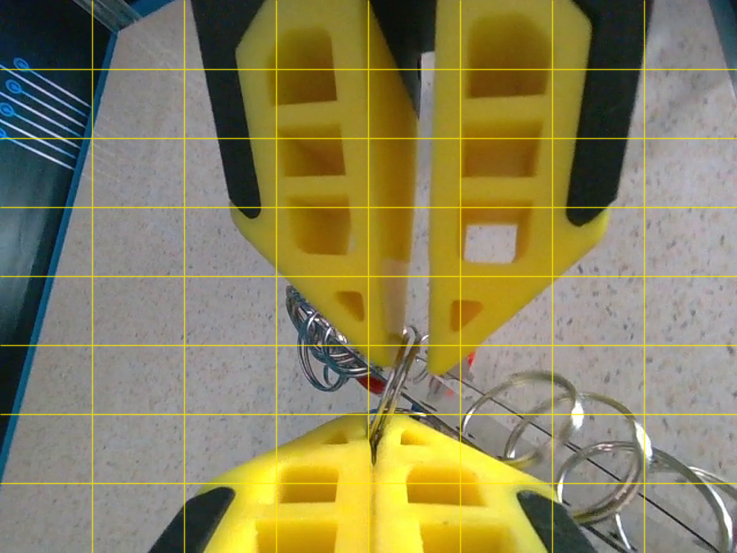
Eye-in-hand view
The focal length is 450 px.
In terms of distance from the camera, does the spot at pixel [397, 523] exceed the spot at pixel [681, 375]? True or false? False.
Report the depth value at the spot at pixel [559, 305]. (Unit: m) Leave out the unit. 0.280
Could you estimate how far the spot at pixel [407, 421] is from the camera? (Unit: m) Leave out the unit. 0.086
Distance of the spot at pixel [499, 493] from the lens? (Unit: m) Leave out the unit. 0.063
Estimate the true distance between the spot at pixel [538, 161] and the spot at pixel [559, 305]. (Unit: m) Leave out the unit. 0.241
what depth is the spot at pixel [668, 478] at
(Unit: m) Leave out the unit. 0.229
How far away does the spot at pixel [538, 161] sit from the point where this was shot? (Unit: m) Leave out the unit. 0.061
